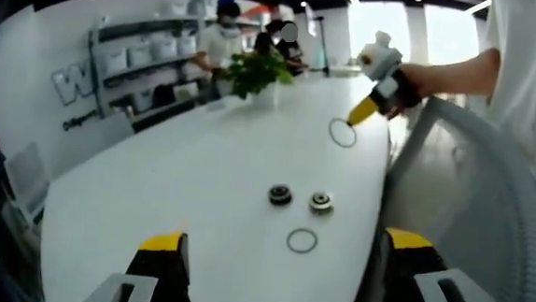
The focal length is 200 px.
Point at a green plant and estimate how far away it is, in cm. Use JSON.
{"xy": [252, 70], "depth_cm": 89.0}
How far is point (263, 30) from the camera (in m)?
3.431
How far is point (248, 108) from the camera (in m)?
1.041
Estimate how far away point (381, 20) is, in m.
3.939
